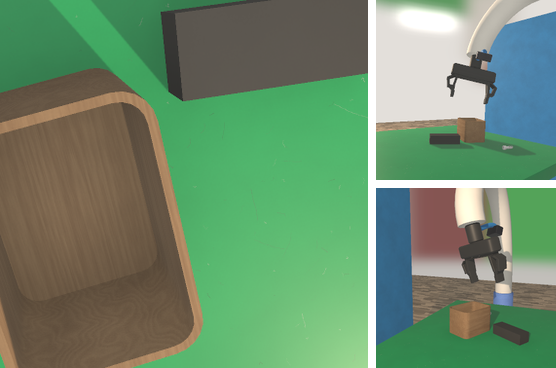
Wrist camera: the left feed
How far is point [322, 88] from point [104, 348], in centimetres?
14.9 centimetres.
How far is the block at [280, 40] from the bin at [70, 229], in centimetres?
11.9 centimetres.
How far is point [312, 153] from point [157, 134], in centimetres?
11.4 centimetres.
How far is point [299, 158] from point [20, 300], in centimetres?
14.3 centimetres.
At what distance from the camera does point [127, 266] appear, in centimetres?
27.8 centimetres.
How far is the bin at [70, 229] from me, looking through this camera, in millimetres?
266 millimetres.
